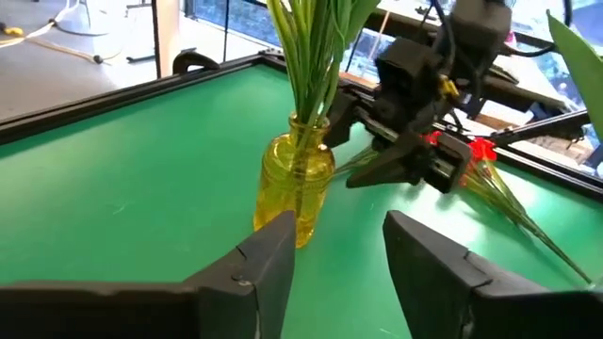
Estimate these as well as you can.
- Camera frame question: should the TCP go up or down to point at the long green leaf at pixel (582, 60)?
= up
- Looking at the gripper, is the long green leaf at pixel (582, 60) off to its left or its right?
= right
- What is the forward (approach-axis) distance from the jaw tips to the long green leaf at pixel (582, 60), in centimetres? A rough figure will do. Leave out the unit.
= 7
